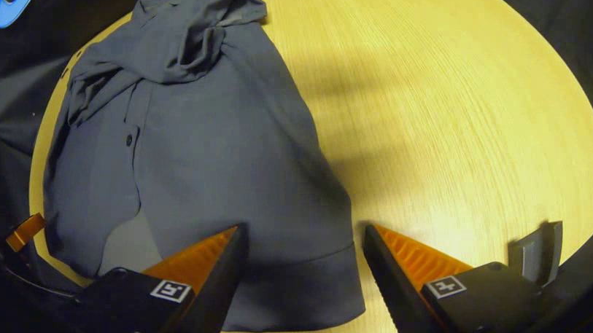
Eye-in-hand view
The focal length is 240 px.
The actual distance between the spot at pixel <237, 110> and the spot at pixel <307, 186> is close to 0.10 m.
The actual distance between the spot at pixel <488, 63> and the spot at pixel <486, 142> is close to 0.10 m.
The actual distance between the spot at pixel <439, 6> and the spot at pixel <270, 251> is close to 0.35 m.
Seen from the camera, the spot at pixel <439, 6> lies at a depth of 0.18 m.
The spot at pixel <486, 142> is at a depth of 0.14 m.
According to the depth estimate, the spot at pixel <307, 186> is 0.17 m from the camera.
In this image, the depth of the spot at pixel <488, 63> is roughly 0.15 m.
